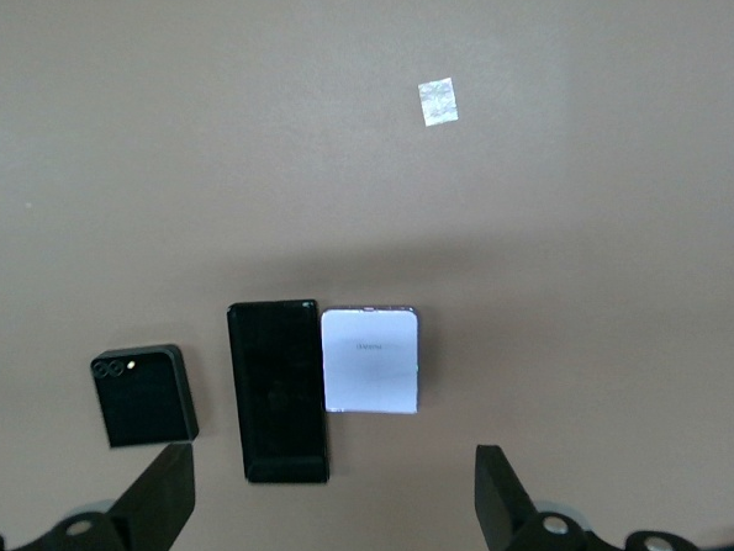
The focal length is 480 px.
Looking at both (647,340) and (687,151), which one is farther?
(647,340)

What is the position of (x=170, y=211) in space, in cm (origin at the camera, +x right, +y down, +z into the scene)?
(-15.3, -5.0, 37.1)

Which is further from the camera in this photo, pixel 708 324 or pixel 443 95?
pixel 708 324

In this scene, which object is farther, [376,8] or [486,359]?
[486,359]

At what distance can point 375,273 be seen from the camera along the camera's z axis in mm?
375

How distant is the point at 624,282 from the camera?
1.202ft

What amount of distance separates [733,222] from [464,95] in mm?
222

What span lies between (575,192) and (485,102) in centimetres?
9.4

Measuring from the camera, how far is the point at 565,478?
40.3 cm

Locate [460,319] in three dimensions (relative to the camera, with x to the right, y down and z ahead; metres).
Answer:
(0.074, 0.035, 0.379)

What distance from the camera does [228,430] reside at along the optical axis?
1.345ft

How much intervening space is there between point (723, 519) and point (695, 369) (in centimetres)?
14.1

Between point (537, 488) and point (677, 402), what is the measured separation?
0.441 ft

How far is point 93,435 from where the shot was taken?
41.6 centimetres

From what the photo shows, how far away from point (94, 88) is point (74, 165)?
6.1 centimetres

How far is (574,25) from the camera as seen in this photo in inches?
13.01

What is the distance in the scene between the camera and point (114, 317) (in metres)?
0.39

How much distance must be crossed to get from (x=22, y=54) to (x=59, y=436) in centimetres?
31.4

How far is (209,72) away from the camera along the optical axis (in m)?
0.35

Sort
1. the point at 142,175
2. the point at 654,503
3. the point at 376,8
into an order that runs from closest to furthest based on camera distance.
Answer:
the point at 376,8 < the point at 142,175 < the point at 654,503

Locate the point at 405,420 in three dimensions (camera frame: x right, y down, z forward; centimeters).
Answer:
(3.2, 12.2, 40.0)

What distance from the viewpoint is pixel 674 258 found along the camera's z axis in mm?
361

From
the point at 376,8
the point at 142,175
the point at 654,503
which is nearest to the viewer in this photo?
the point at 376,8
